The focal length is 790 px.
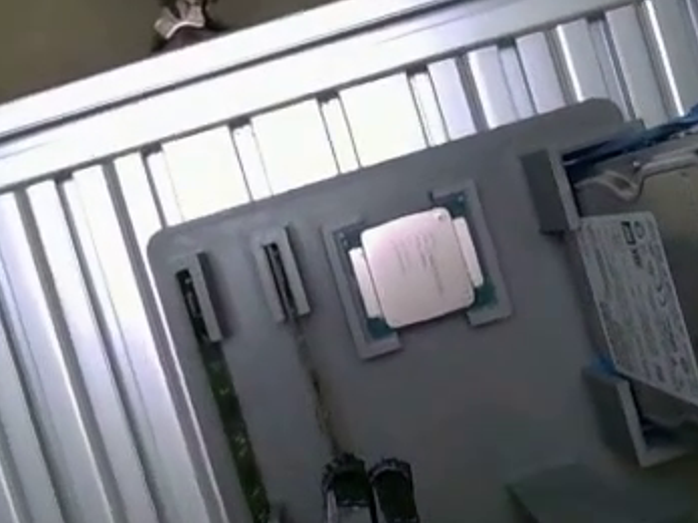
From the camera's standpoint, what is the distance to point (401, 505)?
5.43 inches

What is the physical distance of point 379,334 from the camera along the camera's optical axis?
0.324 meters

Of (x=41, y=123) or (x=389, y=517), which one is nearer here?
(x=389, y=517)

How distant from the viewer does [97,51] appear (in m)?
1.140

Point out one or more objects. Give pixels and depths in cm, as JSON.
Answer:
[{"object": "grey holder tray", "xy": [465, 437], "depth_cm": 33.6}, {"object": "ram", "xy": [238, 445], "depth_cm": 32.7}, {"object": "CPU chip", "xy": [423, 264], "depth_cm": 32.1}]

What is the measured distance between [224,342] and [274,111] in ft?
0.329

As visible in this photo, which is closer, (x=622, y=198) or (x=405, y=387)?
(x=622, y=198)

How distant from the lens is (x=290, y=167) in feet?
1.105

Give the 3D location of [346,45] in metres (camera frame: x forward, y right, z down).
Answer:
(0.339, -0.001, -0.092)

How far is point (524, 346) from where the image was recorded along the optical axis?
33.7 cm

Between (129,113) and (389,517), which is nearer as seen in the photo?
(389,517)

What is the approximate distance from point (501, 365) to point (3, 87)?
102.4cm

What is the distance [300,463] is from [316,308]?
0.214 feet

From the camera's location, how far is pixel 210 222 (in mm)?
329

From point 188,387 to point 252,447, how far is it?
0.122 ft

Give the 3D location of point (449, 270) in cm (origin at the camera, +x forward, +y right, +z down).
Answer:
(32.2, 4.0, 0.4)

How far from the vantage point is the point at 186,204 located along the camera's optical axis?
1.099 ft

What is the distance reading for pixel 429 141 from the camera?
0.342m
